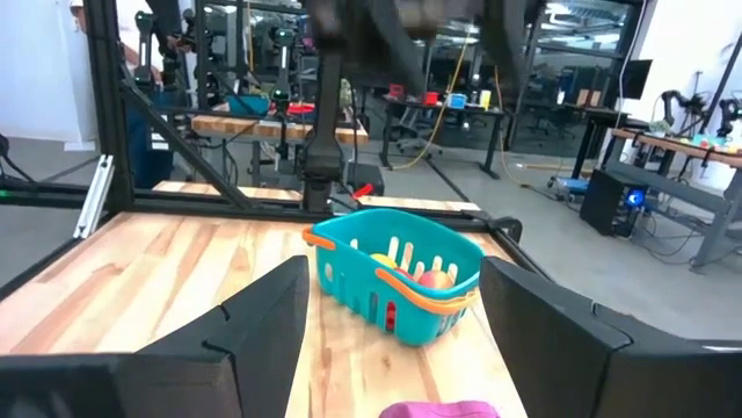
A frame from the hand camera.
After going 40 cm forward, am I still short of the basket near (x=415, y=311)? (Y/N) N
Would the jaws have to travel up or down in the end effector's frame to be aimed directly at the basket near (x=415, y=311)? Move the gripper down.
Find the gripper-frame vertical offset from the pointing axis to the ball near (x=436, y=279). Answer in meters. Go 0.215 m down.
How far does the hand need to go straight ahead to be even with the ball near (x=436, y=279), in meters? Approx. 0.349 m.
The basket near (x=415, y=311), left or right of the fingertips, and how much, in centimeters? 3.8 cm right, roughly.
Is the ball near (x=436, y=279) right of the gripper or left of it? Hmm, right.
